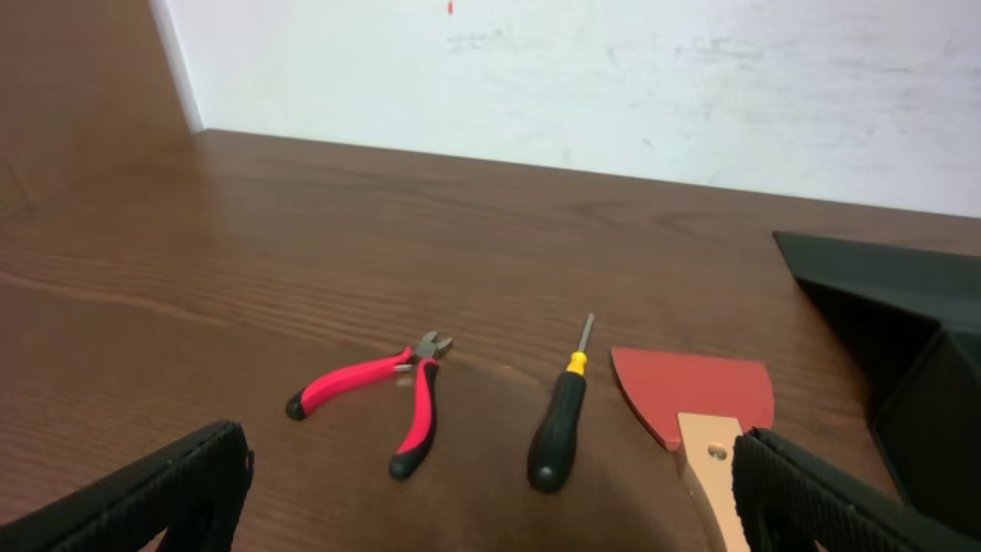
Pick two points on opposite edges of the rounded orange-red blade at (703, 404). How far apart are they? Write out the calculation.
True size ≈ 8.3 cm
Edges: (627, 397), (772, 411)
Apparent size = √((772 - 627)² + (411 - 397)²) = 146 px
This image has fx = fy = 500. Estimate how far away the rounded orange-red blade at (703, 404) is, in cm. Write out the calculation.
Distance = focal length × true size / apparent size = 500 × 8.3 / 146 = 28.4 cm
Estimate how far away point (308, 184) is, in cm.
55.3
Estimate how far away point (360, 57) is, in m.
0.58
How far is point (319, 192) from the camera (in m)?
0.54
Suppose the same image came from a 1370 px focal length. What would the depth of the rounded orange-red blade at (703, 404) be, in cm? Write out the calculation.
Distance = focal length × true size / apparent size = 1370 × 8.3 / 146 = 77.9 cm
